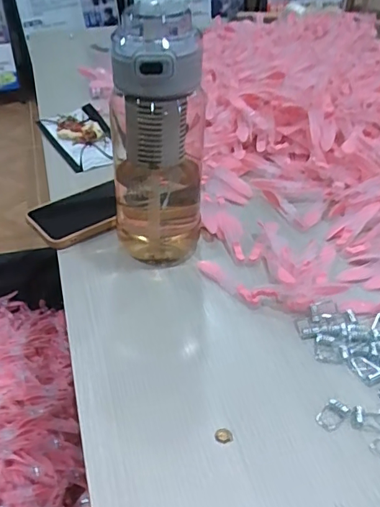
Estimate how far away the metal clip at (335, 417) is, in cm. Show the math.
Endpoints: (343, 404), (323, 429)
True size ≈ 2.2 cm
Apparent size = √((343 - 323)² + (429 - 404)²) = 32 px
Focal length ≈ 490 px
Depth = focal length × true size / apparent size = 490 × 2.2 / 32 = 33.7 cm
